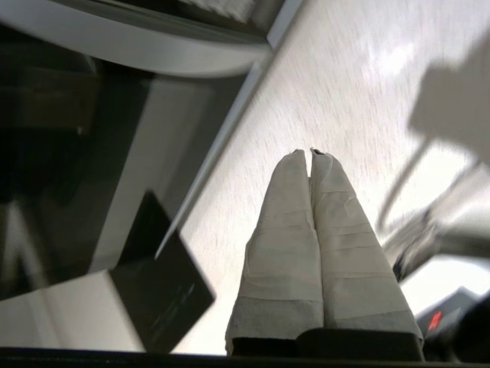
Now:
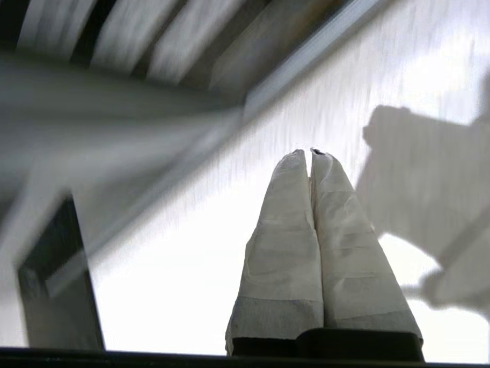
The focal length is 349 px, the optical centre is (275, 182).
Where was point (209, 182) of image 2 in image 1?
[257, 113]
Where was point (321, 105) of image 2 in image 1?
[306, 33]
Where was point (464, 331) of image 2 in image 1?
[408, 94]
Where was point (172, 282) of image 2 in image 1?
[251, 192]
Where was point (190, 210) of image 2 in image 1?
[250, 138]
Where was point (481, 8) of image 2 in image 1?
out of view
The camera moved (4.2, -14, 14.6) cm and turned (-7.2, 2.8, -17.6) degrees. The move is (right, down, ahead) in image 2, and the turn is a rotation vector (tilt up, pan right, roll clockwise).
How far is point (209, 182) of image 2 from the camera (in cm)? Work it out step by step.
In image 1: (257, 113)
Lens distortion: small
Without the rotation = (257, 113) rotated by (7.2, -2.8, 17.6) degrees = (269, 61)
Disparity in y = 61 - 182 = -121 px
Pixels from centre = 61 - 182 = -121 px
Depth = (focal length · move down - pixels from centre · move ahead) / disparity = (349 · (-14) - (-121) · 14.6) / (-121) = (-4886 - (-1766.6)) / (-121) = -3119.4 / (-121) = 25.8 cm
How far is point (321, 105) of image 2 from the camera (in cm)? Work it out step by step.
In image 1: (306, 33)
Lens distortion: small
Without the rotation = (306, 33) rotated by (7.2, -2.8, 17.6) degrees = (343, -5)
Disparity in y = -5 - 105 = -110 px
Pixels from centre = -5 - 182 = -187 px
Depth = (focal length · move down - pixels from centre · move ahead) / disparity = (349 · (-14) - (-187) · 14.6) / (-110) = (-4886 - (-2730.2)) / (-110) = -2155.8 / (-110) = 19.6 cm
